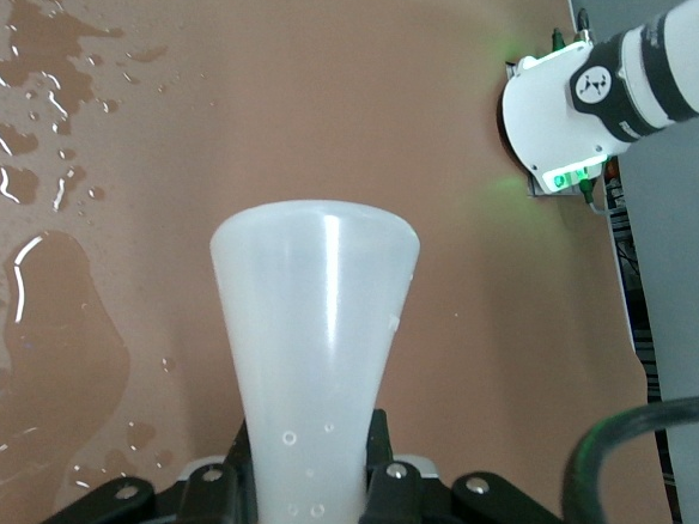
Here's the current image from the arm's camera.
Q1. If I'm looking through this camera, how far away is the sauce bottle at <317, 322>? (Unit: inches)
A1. About 4.9 inches

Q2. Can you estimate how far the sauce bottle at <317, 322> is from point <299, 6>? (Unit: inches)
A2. About 16.4 inches

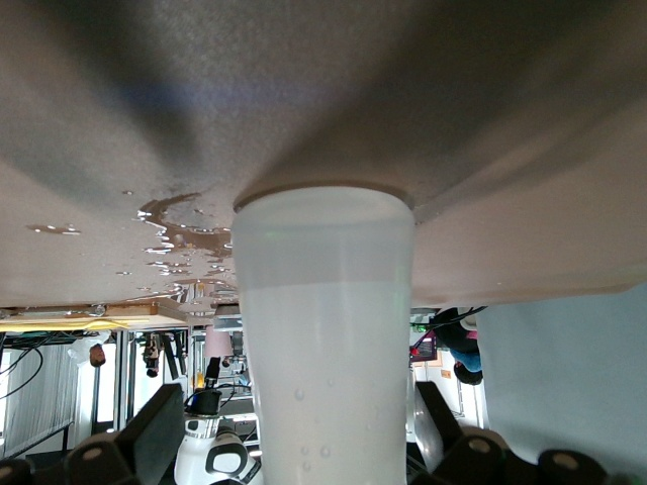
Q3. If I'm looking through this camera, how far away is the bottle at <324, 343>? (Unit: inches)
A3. About 4.8 inches

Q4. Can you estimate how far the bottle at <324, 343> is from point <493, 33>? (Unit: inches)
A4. About 3.6 inches

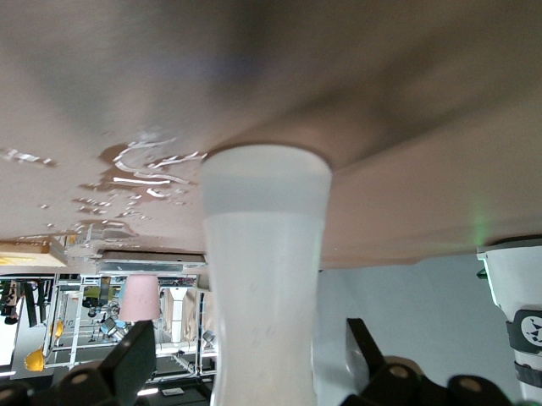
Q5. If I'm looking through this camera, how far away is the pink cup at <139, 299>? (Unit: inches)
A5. About 23.9 inches

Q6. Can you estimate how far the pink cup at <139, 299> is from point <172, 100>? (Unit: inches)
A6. About 22.8 inches

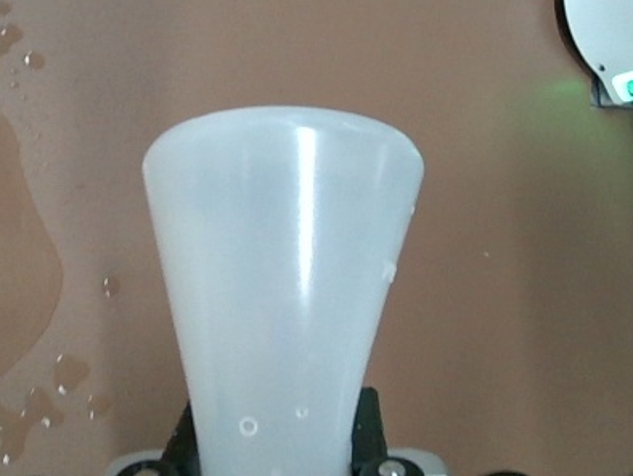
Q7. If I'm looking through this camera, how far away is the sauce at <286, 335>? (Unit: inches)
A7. About 4.8 inches

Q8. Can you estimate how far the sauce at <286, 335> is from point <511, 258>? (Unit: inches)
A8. About 17.5 inches

